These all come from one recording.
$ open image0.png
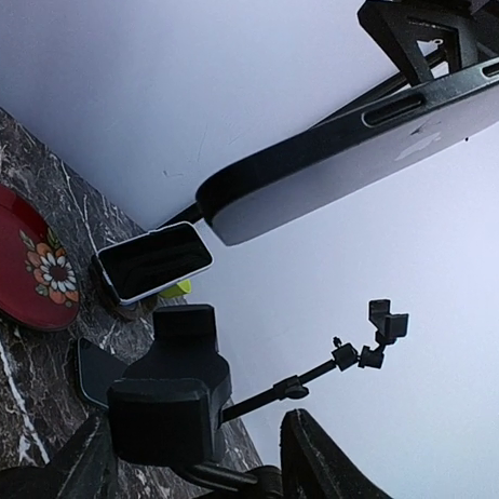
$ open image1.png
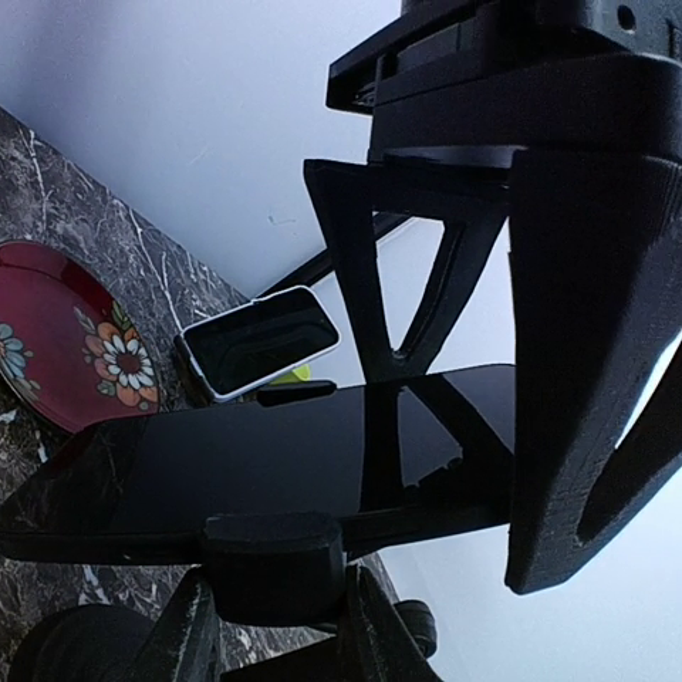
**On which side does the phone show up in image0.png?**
left

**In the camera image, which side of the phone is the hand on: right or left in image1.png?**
right

